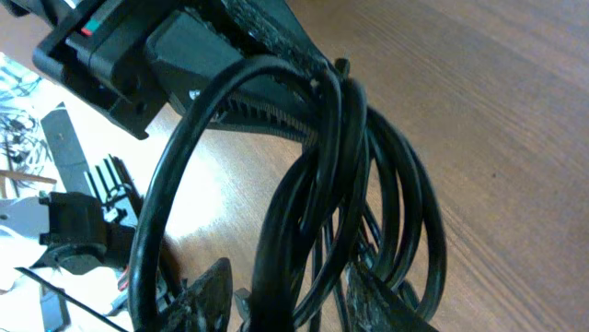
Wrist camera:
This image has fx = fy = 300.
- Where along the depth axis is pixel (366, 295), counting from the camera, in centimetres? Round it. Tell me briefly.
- About 7 centimetres from the camera.
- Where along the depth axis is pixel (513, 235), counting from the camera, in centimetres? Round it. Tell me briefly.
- About 35 centimetres from the camera.
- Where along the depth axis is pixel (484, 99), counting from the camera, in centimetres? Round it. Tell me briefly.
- About 41 centimetres from the camera.
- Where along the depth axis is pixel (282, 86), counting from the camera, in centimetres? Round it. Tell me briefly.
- About 11 centimetres from the camera.
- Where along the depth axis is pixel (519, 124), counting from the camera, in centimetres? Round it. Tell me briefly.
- About 39 centimetres from the camera.
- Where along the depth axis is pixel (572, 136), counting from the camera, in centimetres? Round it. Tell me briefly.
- About 37 centimetres from the camera.
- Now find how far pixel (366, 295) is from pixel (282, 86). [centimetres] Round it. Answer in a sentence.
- The distance is about 7 centimetres.
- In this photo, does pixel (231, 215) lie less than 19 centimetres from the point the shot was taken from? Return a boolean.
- false
